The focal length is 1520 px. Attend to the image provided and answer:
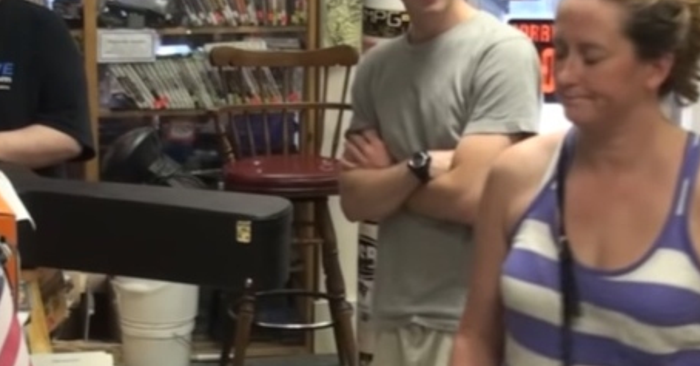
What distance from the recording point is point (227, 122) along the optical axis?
4.73m

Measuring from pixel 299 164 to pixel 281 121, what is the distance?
1.23 feet

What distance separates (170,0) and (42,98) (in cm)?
123

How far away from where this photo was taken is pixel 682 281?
1.78 metres

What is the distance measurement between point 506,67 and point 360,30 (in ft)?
7.82

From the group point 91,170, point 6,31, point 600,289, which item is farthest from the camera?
point 91,170

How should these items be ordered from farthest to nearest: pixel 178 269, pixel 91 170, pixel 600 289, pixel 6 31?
pixel 91 170
pixel 6 31
pixel 178 269
pixel 600 289

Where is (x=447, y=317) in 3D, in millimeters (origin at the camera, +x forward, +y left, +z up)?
(2418, -155, -212)

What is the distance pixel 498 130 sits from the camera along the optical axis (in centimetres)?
237

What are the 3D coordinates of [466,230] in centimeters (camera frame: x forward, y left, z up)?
(244, -19, -8)

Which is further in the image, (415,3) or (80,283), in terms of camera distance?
(80,283)

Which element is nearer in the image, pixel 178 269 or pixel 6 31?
pixel 178 269

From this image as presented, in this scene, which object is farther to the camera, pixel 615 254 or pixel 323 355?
pixel 323 355

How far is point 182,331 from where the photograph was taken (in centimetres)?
453

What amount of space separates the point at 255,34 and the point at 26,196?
8.13ft

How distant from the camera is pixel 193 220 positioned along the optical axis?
2.31 metres

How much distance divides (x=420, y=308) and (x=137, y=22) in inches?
98.8

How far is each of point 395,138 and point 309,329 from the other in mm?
2128

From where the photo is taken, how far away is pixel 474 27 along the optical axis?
8.01 ft

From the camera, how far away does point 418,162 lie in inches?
94.3

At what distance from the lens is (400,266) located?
247 centimetres

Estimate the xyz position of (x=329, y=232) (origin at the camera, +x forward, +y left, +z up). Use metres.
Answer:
(4.54, 0.06, -0.15)

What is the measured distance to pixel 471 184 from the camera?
92.8 inches
